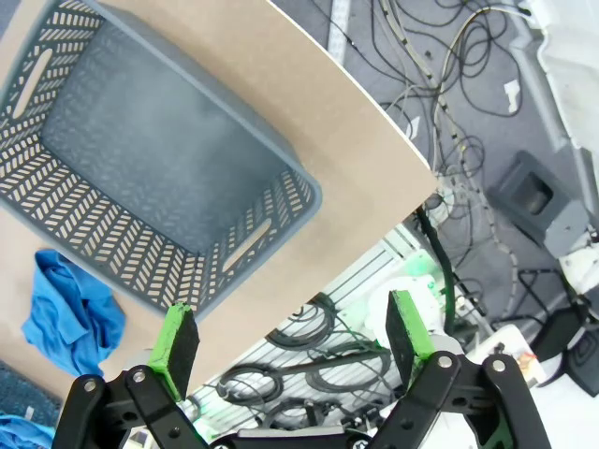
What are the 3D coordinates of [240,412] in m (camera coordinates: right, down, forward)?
(-0.182, 0.547, 0.937)

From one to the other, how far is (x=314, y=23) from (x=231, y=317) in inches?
41.06

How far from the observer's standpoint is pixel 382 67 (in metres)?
1.158

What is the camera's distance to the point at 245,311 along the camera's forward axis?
0.518m

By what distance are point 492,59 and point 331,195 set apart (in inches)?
50.87

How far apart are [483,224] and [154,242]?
1.671 meters

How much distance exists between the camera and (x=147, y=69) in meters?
0.316

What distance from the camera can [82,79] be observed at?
306 mm

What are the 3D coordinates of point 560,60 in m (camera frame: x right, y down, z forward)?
(1.095, -0.733, 0.978)

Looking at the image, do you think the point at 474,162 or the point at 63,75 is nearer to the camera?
the point at 63,75

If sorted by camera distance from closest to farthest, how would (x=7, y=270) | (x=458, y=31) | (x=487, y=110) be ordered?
(x=7, y=270) < (x=458, y=31) < (x=487, y=110)

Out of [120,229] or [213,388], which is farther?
[213,388]

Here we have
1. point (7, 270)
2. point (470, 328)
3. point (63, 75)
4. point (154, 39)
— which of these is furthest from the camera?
point (470, 328)

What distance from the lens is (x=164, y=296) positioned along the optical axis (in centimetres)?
36.4

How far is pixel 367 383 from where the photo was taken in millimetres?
910

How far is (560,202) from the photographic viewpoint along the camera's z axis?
118.2 cm

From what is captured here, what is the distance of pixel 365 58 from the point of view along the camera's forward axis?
3.725 feet

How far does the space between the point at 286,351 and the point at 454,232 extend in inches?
46.79

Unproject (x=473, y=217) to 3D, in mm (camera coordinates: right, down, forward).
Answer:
(887, -89, 1581)

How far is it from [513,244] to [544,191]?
394mm

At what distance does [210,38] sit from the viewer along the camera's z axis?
31.2cm

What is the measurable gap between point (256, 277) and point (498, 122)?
1414mm

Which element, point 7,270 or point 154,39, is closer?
point 154,39
